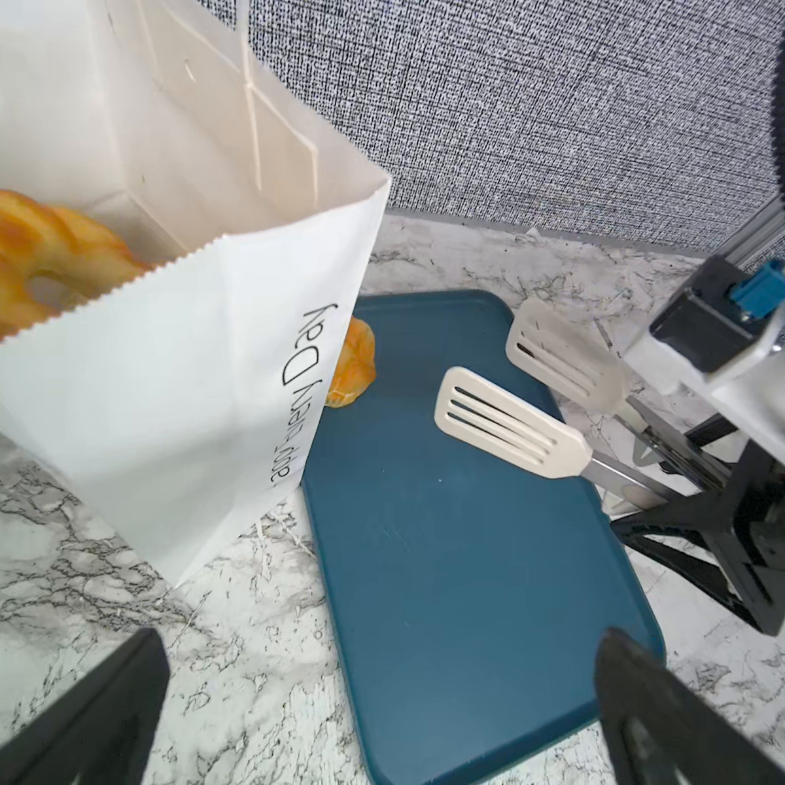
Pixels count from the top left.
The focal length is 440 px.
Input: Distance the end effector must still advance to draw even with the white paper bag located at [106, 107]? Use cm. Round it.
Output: The white paper bag located at [106, 107]: 23 cm.
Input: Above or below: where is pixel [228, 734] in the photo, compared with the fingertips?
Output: In the photo, pixel [228, 734] is below the fingertips.
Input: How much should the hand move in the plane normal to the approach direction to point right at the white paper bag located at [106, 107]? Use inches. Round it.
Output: It's 6 in left and 5 in up.
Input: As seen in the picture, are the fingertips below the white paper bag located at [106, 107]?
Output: Yes.
